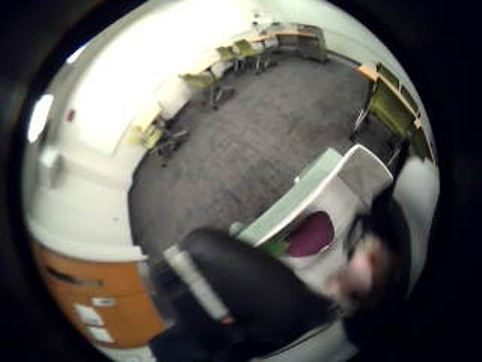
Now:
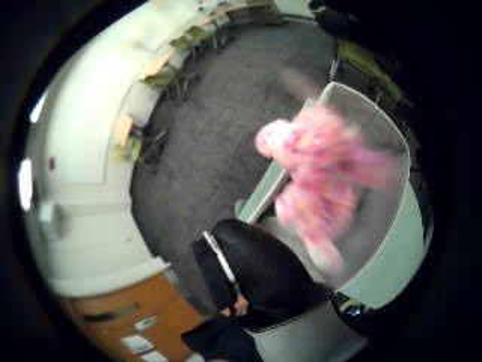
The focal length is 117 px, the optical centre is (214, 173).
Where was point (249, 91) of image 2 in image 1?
[276, 120]
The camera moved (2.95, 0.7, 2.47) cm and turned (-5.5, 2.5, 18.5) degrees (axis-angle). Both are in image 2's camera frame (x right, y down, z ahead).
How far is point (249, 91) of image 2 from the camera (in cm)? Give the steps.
Same point in image 1: (276, 120)
Lens distortion: too large to triangulate
Depth by eye ≈ 115.6 cm
